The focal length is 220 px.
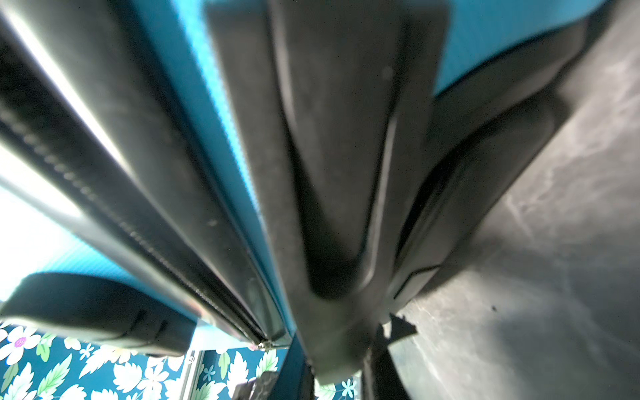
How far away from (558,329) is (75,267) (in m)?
0.14

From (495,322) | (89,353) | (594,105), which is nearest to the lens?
(594,105)

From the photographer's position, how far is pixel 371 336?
0.07 m

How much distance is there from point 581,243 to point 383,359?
0.187 ft

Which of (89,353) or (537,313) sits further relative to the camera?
(89,353)

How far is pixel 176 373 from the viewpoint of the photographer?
1.924 ft

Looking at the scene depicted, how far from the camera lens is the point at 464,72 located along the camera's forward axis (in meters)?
0.05

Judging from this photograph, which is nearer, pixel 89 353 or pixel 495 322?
pixel 495 322

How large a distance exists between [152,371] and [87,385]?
142mm

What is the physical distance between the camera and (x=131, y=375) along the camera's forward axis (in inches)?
22.64

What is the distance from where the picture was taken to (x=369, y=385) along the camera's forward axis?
62mm

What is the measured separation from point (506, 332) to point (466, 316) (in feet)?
0.06

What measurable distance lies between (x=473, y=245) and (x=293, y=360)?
0.233 feet

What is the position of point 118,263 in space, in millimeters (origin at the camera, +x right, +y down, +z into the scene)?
(-64, 19, 66)

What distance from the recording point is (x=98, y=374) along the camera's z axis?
569 millimetres

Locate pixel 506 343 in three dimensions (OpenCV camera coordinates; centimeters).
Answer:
(5.3, 4.3, 6.9)

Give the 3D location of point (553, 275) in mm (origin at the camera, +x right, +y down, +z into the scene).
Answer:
(52, 18, 53)

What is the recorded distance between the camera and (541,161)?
2.10 inches

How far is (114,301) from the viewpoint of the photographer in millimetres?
80

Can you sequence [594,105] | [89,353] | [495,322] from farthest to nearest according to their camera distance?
[89,353]
[495,322]
[594,105]

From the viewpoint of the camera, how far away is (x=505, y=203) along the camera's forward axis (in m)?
0.06

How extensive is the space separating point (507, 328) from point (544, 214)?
37 mm

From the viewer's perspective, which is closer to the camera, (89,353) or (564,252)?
(564,252)
